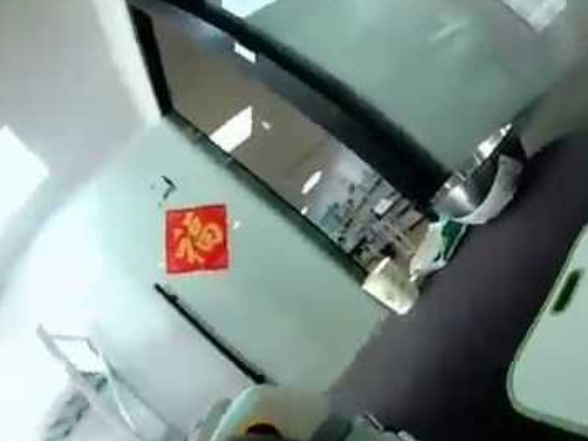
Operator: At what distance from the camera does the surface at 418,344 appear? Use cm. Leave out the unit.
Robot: 37.8
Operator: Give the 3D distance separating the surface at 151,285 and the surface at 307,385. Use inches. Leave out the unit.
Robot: 25.3
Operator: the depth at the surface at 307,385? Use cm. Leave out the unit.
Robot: 105.5
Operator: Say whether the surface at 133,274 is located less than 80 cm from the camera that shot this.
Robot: nope
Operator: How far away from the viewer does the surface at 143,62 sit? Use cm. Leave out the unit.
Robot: 124.2
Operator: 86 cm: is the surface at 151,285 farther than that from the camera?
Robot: yep
